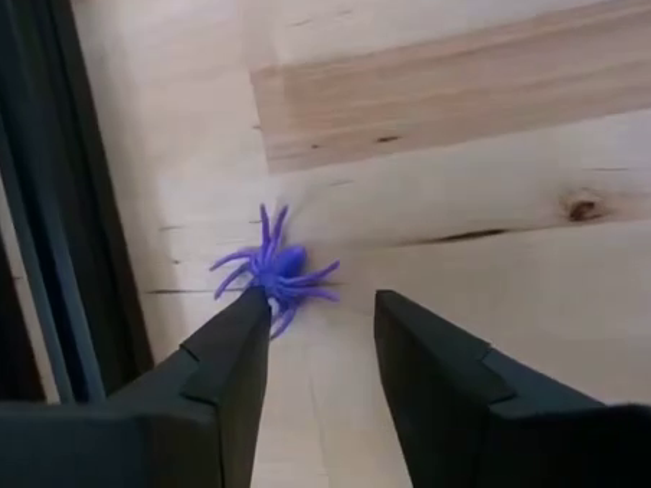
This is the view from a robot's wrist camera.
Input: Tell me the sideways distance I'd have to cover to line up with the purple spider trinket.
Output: Left 13 mm
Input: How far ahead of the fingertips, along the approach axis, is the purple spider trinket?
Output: Approximately 11 mm
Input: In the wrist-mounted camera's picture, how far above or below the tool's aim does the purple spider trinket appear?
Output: Up 8 mm
